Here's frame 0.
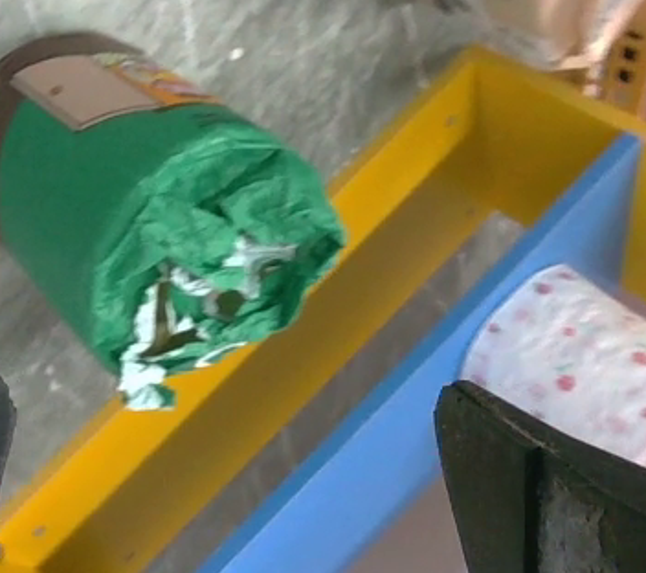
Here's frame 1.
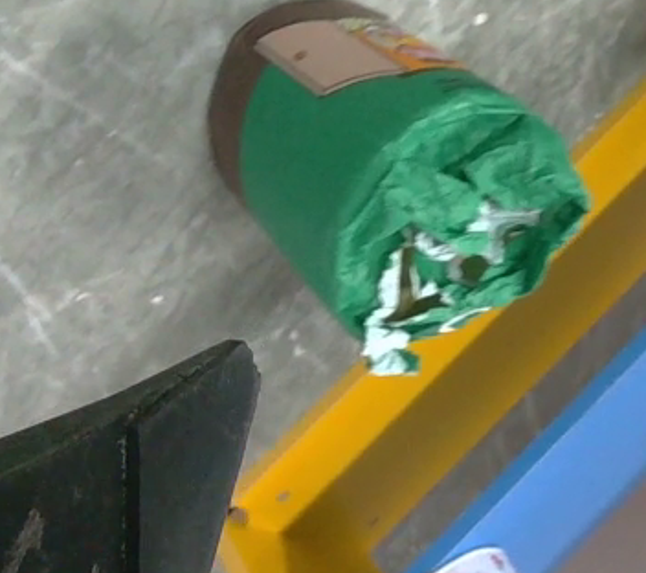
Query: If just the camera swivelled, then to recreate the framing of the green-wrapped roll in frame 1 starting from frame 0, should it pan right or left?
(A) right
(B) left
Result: (B)
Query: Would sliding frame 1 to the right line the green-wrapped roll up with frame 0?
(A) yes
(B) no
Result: (B)
